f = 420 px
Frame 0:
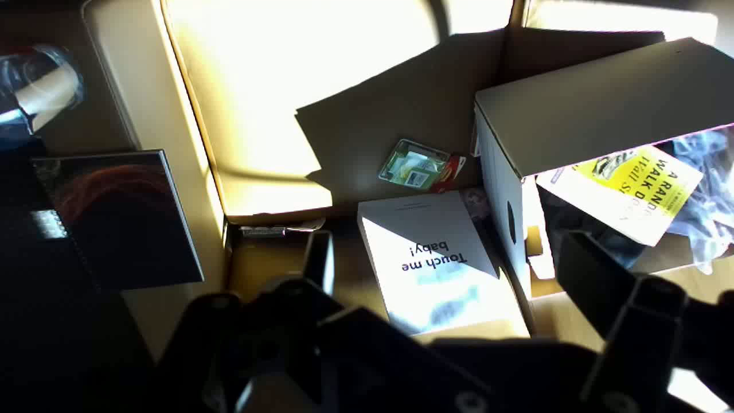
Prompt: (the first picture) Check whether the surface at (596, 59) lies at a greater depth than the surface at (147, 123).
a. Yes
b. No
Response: a.

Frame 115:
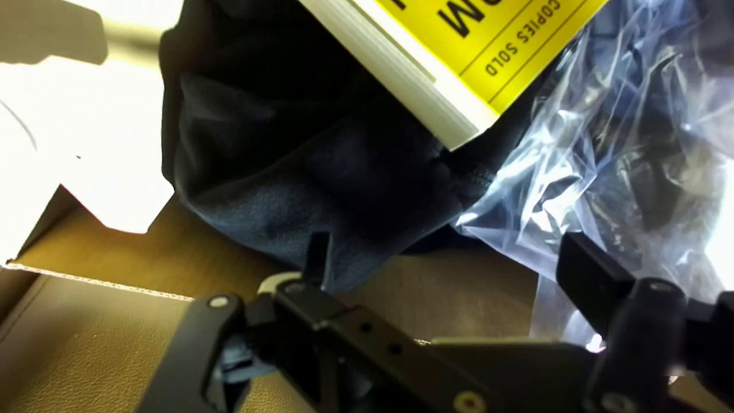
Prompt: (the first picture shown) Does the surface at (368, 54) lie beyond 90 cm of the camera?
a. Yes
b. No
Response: b.

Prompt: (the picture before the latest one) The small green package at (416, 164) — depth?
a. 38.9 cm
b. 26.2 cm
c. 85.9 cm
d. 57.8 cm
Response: c.

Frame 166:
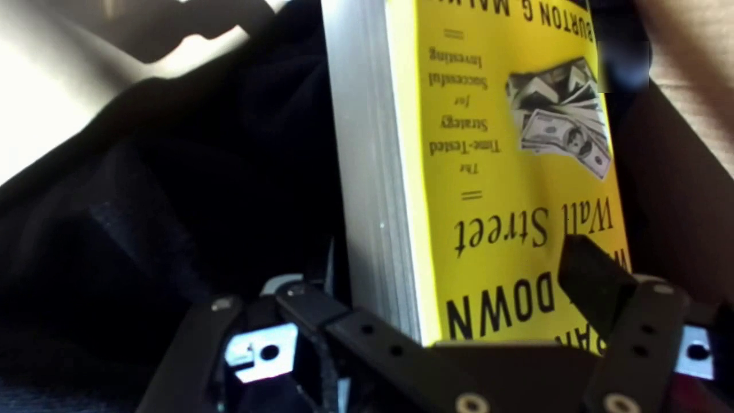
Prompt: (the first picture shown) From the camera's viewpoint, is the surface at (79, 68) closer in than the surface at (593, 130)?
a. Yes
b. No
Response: a.

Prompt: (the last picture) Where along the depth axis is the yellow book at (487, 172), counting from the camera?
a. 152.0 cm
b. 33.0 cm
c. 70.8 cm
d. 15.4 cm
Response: d.

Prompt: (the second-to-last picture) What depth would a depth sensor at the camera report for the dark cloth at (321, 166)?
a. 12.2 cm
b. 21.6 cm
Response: b.

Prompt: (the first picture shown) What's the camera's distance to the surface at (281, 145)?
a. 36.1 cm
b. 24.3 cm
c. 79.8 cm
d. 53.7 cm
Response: c.

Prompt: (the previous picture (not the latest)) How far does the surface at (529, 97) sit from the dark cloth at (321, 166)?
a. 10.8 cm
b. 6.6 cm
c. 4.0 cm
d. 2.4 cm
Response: a.

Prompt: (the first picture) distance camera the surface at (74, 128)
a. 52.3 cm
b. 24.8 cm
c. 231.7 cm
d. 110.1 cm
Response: a.

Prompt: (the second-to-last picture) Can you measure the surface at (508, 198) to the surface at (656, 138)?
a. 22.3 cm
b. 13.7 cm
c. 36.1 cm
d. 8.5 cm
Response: d.

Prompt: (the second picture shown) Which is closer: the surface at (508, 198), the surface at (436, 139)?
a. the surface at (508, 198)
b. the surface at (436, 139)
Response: b.

